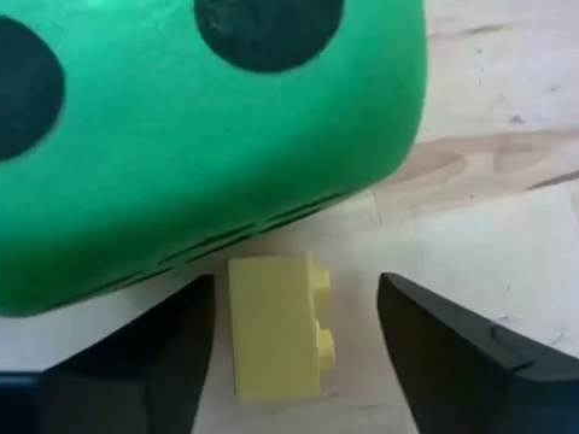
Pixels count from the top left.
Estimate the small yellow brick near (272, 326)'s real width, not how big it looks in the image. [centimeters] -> 2.0 cm
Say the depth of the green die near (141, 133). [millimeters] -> 42 mm
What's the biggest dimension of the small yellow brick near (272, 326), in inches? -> 1.3 in
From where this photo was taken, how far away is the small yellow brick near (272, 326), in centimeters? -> 8.8 cm
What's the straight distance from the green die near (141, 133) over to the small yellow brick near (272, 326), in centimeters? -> 5.9 cm
